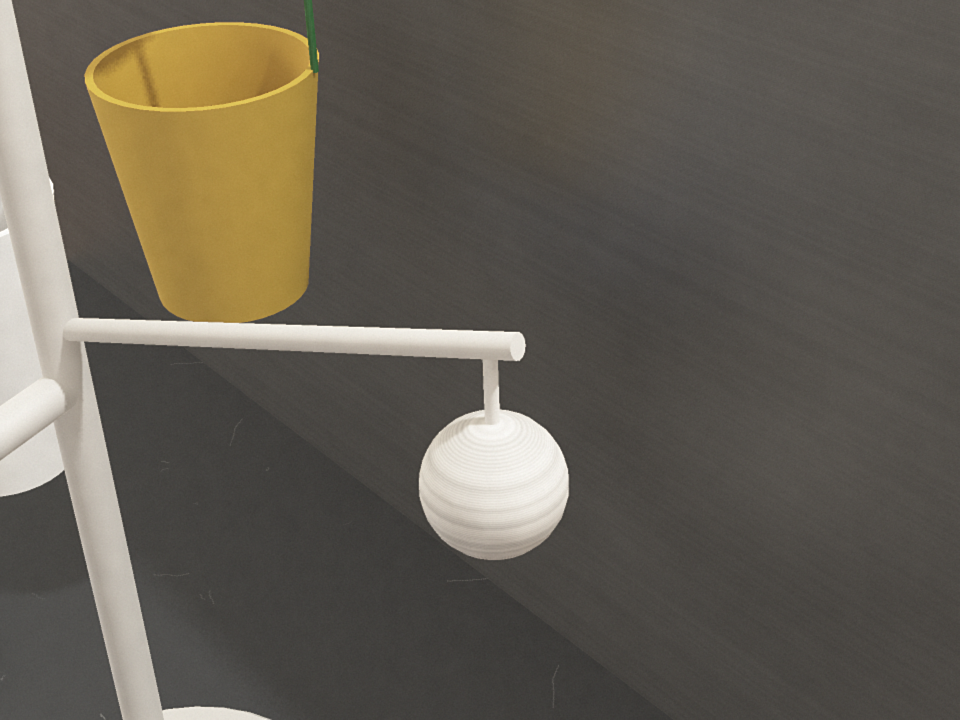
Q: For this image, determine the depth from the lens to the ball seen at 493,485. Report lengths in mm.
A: The camera is 373mm from the ball seen at 493,485.
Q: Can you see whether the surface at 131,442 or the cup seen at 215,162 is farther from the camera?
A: The surface at 131,442 sits farther back.
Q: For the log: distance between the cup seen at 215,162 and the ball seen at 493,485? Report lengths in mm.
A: Looks like 212mm.
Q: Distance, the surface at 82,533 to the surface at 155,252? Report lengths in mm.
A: The distance is about 122mm.
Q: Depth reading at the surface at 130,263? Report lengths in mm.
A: That's 926mm.
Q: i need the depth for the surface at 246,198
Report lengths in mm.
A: Roughly 543mm from the viewpoint.
